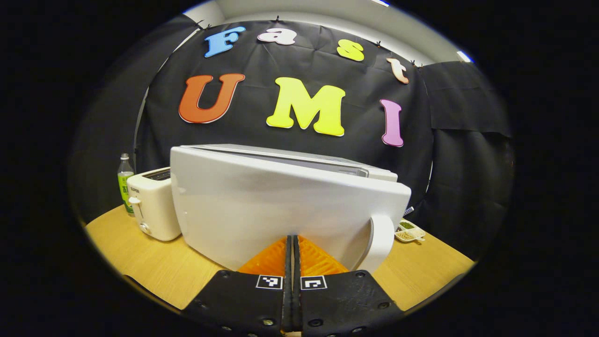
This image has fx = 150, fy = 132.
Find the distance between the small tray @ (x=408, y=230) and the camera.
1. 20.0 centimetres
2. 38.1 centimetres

2. 38.1 centimetres

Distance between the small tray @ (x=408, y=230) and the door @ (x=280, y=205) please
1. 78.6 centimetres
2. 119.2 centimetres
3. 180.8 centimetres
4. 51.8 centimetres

4. 51.8 centimetres

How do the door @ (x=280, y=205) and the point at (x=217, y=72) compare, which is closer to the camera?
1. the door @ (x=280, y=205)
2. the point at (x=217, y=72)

1. the door @ (x=280, y=205)

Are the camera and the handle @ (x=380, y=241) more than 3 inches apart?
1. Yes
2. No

1. Yes

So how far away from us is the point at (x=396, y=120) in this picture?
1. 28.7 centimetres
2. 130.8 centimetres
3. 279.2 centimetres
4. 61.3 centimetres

4. 61.3 centimetres

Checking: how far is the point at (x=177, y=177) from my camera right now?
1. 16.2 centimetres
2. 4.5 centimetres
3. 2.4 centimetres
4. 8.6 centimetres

1. 16.2 centimetres

